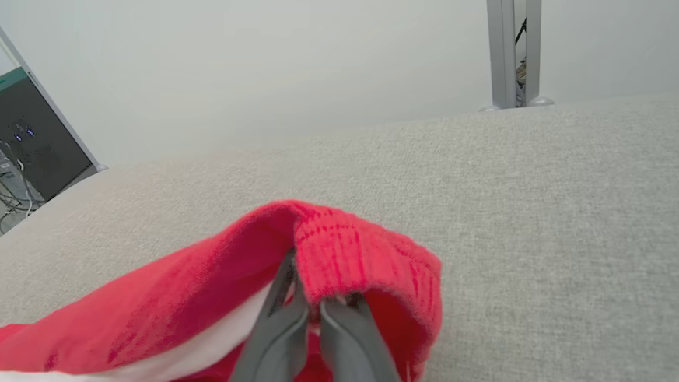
ok so the spot at column 310, row 177 and the spot at column 575, row 313, which one is further away from the camera in this shot
Answer:
The spot at column 310, row 177
Does the spot at column 92, row 112 fall at a range of less than 1900 mm from the camera?
Answer:
Yes
How far would I have to move to get from the spot at column 491, row 163 to the spot at column 576, row 271 in a straight line?
Answer:
104 mm
